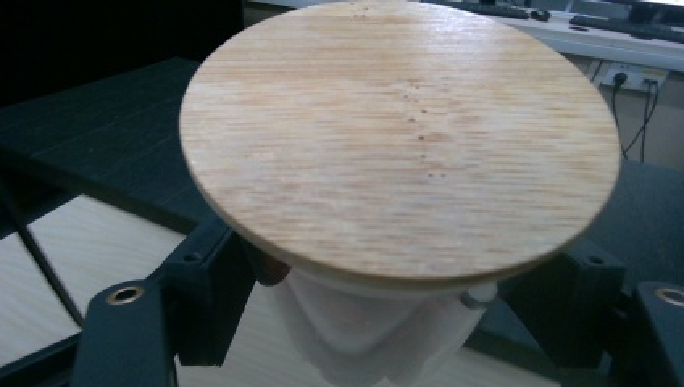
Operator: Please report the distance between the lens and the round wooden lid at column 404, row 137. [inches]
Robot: 2.7 inches
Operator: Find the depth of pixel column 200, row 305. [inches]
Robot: 3.1 inches
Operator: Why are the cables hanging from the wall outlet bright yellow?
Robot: They aren't yellow; they're black.
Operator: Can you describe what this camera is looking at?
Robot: A round, pale wooden disc sits on top of a whitish, translucent container, with black gripper parts on either side. Behind it are dark surfaces, and a white desk with computer equipment runs along the top right. A power outlet with plugs and black cables is visible below that desk.
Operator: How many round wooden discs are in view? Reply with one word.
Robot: One
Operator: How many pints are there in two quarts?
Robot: Four pints
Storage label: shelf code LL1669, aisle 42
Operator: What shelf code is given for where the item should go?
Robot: The shelf code is LL1669.
